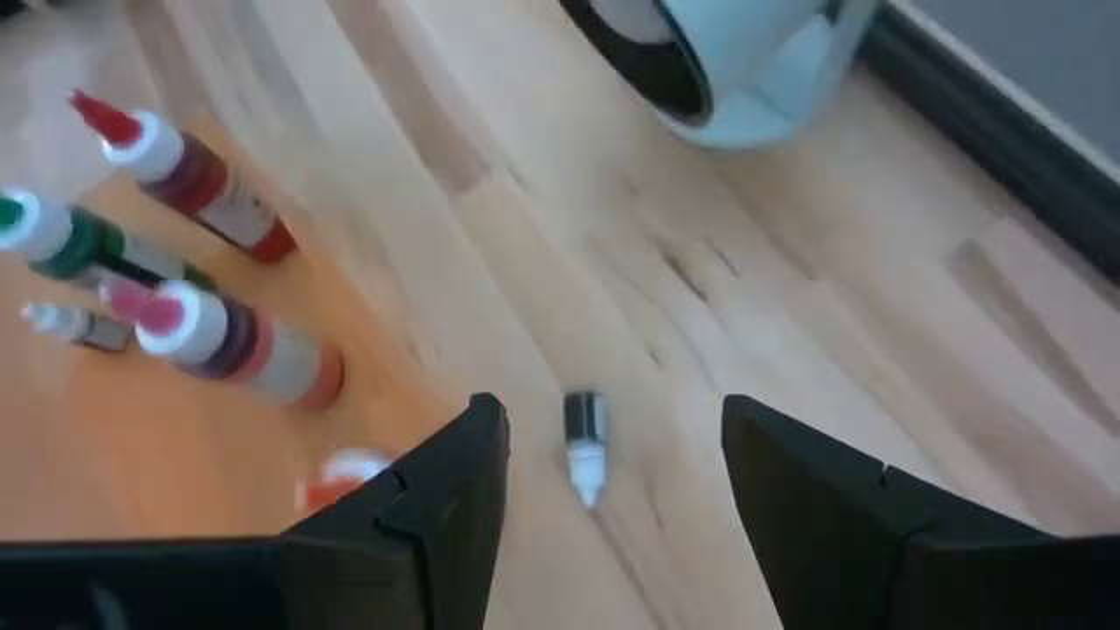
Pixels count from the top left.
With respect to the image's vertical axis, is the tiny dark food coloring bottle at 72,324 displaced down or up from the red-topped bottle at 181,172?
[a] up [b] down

[b] down

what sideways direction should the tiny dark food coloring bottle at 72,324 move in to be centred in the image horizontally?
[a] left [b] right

[b] right

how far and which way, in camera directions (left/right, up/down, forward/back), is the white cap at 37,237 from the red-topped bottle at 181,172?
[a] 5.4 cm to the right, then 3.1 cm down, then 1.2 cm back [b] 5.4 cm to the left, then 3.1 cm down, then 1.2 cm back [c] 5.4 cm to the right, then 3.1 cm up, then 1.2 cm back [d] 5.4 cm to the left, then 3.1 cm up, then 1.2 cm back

[b] 5.4 cm to the left, then 3.1 cm down, then 1.2 cm back

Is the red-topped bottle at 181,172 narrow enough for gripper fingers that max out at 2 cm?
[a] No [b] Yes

[a] No

